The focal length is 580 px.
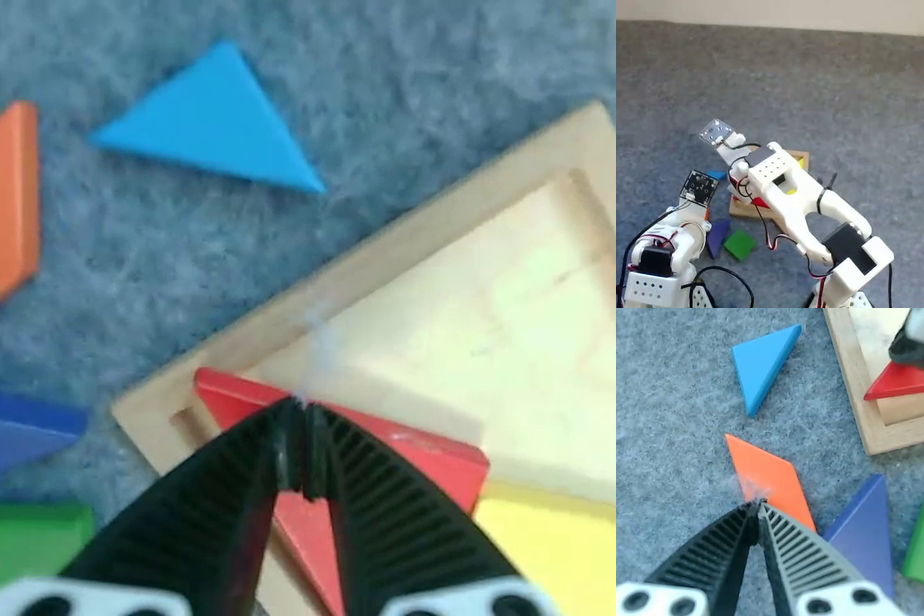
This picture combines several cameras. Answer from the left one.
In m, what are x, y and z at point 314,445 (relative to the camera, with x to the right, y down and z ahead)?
(0.001, 0.027, 0.113)

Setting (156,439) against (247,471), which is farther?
(156,439)

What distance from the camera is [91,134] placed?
114 millimetres

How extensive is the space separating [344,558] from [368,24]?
98 millimetres

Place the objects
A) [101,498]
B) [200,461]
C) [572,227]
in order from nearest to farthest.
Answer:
[200,461] < [572,227] < [101,498]

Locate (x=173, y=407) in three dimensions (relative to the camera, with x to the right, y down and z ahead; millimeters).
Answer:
(-29, 22, 128)

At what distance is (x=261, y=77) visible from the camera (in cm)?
11.8

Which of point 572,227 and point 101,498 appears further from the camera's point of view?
point 101,498

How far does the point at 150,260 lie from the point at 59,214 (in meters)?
0.021

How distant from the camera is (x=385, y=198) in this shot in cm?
12.3

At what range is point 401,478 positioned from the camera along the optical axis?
0.098 m

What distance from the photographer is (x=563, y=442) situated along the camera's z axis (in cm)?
13.4

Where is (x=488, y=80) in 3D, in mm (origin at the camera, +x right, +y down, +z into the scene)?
(37, -46, 116)

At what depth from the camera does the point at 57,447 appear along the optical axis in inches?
5.23

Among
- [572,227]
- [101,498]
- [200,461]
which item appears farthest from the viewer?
[101,498]

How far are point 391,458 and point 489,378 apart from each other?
0.135 ft

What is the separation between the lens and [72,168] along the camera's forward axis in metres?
0.124

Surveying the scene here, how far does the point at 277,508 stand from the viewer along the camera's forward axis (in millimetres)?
133

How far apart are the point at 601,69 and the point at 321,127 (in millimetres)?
58

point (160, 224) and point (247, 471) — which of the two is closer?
point (247, 471)

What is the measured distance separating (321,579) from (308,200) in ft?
0.293

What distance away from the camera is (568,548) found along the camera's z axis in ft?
0.435

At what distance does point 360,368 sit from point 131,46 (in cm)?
8.2
